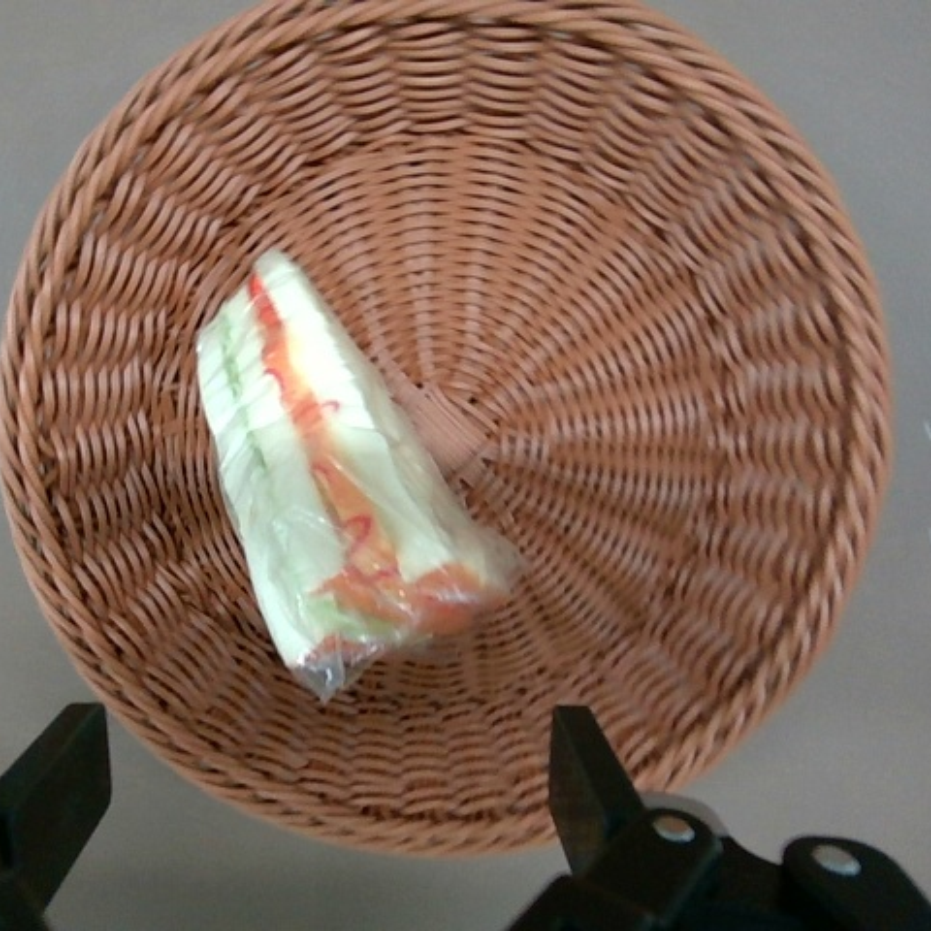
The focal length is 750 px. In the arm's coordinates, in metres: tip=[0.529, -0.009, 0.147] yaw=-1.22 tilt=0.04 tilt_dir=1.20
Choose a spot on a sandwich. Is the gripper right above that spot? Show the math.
Sandwich: at (330, 495)
Going straight down, the gripper lands at: (341, 691)
Offset right in the picture ≈ -0.003 m
Offset up in the picture ≈ 0.044 m
Picture right, in the arm's axes = (cos(yaw), sin(yaw)) = (cos(-1.22), sin(-1.22)) = (0.344, -0.939)
Picture up, in the arm's axes = (-sin(yaw), cos(yaw)) = (0.939, 0.344)
Move = offset right * picture right + offset up * picture up = -0.003 * (0.344, -0.939) + 0.044 * (0.939, 0.344) = (0.040, 0.018) m
Target = tip + move = (0.529, -0.009) + (0.040, 0.018) = (0.569, 0.009) m
Length of the move = sqrt(0.040^2 + 0.018^2) = 0.044 m
Lined up (within 0.02 m)? 0.044 >= 0.02, so no
